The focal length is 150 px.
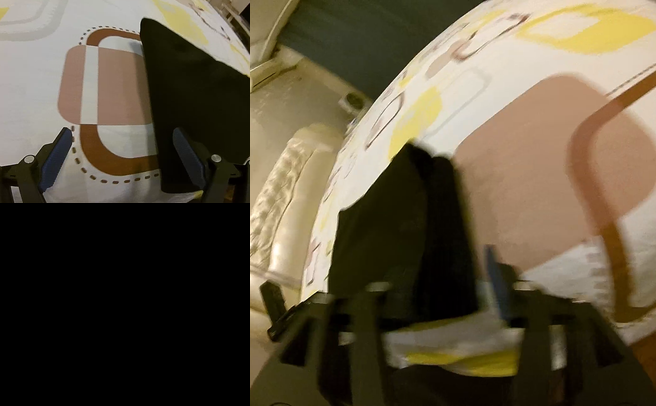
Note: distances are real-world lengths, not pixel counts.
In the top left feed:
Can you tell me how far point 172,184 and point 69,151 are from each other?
11.0cm

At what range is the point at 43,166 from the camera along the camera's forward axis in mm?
66

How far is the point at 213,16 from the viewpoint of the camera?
0.669 m

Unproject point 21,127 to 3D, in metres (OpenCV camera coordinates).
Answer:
(-0.107, 0.029, 0.122)

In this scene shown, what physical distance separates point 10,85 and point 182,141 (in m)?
0.188

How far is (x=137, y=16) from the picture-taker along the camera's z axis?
0.972ft

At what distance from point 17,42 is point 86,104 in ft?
0.474

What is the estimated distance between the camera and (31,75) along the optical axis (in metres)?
0.148

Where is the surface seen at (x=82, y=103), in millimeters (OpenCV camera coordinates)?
(-47, 3, 159)

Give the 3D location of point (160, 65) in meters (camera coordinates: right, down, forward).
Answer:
(0.046, -0.046, 0.180)

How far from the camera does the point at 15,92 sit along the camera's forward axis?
0.133 meters

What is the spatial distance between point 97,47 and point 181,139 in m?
0.171

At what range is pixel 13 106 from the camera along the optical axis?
0.412ft

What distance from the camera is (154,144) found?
0.170 m

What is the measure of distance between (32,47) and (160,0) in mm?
459

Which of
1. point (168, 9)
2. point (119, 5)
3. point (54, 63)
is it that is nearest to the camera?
point (54, 63)

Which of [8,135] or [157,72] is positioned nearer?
[8,135]

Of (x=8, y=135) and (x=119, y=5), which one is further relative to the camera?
(x=119, y=5)

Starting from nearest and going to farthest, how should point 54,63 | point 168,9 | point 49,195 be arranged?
point 49,195
point 54,63
point 168,9

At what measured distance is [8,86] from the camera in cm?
13.1

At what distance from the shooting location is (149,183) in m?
0.147

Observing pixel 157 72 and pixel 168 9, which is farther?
pixel 168 9

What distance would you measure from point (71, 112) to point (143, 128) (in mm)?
87
